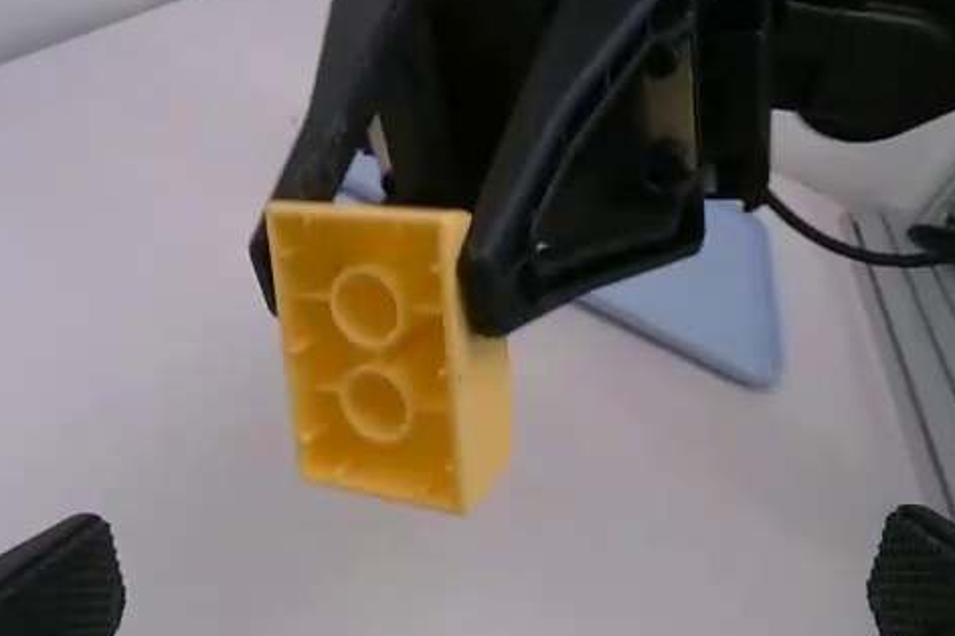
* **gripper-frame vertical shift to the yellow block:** 0.7 centimeters up
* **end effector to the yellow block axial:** 3.3 centimeters
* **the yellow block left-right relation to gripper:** left
